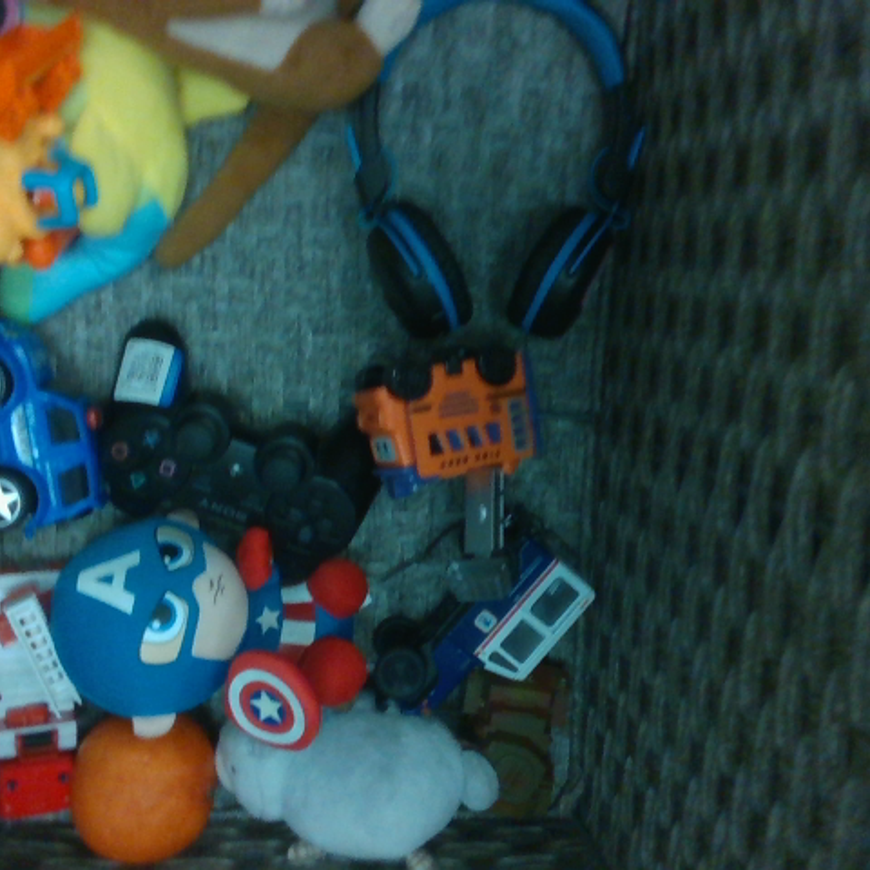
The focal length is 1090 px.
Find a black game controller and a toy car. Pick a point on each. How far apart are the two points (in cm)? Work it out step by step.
Black game controller: at (289, 481), depth ≈ 57.3 cm
Toy car: at (44, 481), depth ≈ 56.7 cm
Offset across the image ≈ 12.5 cm
Depth offset = 57.3 - 56.7 = 0.6 cm
Distance = √(offset across the image² + depth offset²) = √(12.5² + 0.6²) = 12.5 cm
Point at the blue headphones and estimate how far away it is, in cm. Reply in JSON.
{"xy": [410, 254], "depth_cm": 54.0}
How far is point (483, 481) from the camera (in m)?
0.56
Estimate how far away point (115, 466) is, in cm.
58.1
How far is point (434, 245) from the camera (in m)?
0.54
